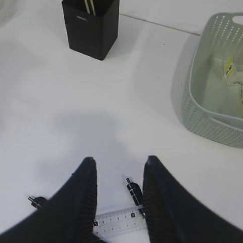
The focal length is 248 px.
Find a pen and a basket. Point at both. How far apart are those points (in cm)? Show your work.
Pen: at (135, 191), depth ~ 34.8 cm
Basket: at (186, 101), depth ~ 36.2 cm
Gap in the image plane ~ 14.7 cm
Depth gap = 36.2 - 34.8 = 1.4 cm
Distance = sqrt(gap in the image plane**2 + depth gap**2) = sqrt(14.7**2 + 1.4**2) = 14.8 cm
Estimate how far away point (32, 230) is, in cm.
6.4
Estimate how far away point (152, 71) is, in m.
0.47
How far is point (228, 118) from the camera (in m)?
0.31
